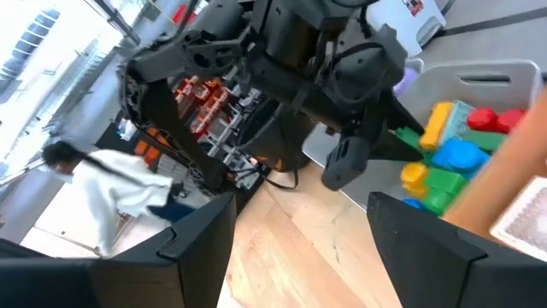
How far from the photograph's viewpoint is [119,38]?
3976 millimetres

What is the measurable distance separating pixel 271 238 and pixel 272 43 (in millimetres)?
405

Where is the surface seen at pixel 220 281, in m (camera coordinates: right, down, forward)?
(-0.017, 0.040, 0.087)

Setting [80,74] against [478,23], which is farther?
[80,74]

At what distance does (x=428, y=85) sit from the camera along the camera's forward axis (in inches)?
13.78

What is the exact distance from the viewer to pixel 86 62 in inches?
152.05

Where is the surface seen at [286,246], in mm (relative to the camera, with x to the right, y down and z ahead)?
(21, 162, 492)

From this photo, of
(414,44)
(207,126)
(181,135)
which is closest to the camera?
(181,135)

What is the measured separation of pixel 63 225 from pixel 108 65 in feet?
8.860

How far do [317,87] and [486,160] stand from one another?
0.168 m

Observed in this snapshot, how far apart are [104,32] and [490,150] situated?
4.714 m

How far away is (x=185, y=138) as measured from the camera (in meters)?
0.563

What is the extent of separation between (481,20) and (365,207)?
1.988m

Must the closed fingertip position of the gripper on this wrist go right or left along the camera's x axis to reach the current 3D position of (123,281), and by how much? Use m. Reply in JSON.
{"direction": "left", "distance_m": 0.033}

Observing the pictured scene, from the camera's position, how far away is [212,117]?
229.9 cm

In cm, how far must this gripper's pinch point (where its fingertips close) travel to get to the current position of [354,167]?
13.6

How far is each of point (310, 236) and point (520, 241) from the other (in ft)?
0.921

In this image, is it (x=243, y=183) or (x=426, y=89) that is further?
(x=243, y=183)

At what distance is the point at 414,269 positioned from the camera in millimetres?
76

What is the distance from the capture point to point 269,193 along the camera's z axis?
66.1 cm

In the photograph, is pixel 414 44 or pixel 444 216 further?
pixel 414 44

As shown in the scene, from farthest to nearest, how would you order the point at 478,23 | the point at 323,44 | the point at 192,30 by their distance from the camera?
the point at 478,23 > the point at 192,30 > the point at 323,44

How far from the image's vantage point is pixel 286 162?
0.578 meters

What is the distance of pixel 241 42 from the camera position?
238 millimetres

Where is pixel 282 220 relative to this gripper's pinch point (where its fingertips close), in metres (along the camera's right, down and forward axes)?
(0.005, 0.110, 0.444)

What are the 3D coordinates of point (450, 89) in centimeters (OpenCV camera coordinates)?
(21.8, -8.2, 33.8)

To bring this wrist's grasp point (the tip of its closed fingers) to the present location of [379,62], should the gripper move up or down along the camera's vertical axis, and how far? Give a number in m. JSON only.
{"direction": "up", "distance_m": 0.095}
